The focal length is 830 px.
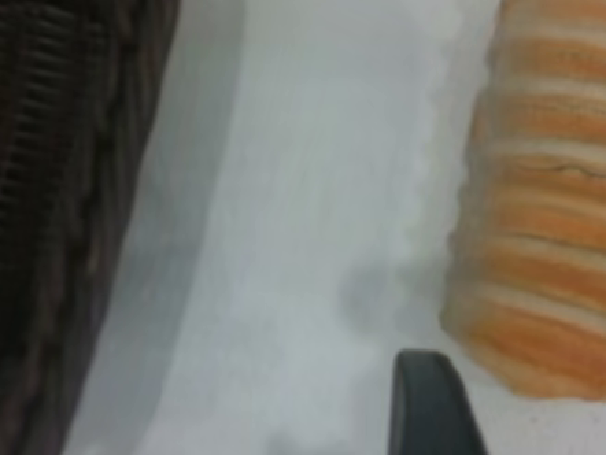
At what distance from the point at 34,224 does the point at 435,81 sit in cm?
15.3

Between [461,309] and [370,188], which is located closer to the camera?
[461,309]

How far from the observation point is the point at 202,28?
30.9cm

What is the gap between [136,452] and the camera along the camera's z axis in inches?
11.35

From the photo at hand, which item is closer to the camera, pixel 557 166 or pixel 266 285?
pixel 557 166

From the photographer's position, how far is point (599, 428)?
28.7 centimetres

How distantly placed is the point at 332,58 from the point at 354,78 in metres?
0.011

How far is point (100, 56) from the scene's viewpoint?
0.989 feet

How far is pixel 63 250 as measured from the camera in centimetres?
20.1

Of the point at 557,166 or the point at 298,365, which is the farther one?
the point at 298,365

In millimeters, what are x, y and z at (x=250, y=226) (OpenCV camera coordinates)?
(-19, 0, 298)

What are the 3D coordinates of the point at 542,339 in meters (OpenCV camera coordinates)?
(0.070, 0.033, 0.253)

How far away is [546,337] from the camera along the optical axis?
9.94 inches

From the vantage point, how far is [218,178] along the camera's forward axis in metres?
0.301

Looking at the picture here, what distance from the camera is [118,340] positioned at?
29.4 cm

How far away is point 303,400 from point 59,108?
137mm

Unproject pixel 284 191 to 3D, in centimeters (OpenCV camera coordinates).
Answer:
(-0.7, -1.3, 30.0)

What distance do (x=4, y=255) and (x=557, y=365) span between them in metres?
0.189

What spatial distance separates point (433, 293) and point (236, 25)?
12.2cm

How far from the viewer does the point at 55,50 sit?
302mm

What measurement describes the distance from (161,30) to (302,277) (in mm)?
113
